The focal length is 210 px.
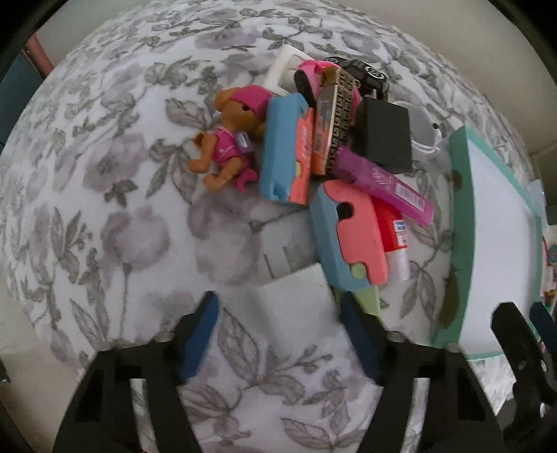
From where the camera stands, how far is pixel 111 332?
0.116 metres

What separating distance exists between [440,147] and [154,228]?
0.907 feet

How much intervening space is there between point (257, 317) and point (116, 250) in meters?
0.115

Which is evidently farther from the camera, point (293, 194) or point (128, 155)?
point (128, 155)

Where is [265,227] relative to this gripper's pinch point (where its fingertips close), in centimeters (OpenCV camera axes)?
(-0.7, -4.3, 0.7)

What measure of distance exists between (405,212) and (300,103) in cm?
9.4

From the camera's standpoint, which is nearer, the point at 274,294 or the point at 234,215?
the point at 274,294

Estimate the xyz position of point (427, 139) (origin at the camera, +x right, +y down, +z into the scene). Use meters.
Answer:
(0.137, -0.091, 0.144)

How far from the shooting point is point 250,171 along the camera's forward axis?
12.7cm

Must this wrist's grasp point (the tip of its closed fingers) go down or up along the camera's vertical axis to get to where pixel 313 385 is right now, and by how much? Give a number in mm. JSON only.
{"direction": "down", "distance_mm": 69}

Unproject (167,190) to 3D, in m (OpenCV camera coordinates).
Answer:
(-0.079, -0.035, 0.136)

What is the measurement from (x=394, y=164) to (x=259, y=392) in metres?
0.181

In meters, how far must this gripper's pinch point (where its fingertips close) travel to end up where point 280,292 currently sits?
0.023

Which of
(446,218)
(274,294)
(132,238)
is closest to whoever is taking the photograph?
(274,294)

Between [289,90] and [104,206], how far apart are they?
0.171 metres

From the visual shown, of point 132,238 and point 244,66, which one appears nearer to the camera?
point 132,238

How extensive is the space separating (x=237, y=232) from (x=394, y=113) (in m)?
0.140

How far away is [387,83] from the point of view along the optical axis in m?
0.142

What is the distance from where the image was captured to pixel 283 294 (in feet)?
0.356

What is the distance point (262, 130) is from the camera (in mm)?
122

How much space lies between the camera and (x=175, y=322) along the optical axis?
0.406ft

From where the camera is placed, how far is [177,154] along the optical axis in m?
0.140

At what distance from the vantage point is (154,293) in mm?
125

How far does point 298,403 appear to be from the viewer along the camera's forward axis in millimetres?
121

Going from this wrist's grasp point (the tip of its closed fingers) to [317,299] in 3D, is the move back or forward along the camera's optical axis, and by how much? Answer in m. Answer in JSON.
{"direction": "back", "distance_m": 0.020}

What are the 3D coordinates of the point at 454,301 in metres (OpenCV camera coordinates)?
(0.145, 0.050, 0.125)

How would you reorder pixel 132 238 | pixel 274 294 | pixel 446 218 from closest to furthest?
pixel 274 294 < pixel 132 238 < pixel 446 218
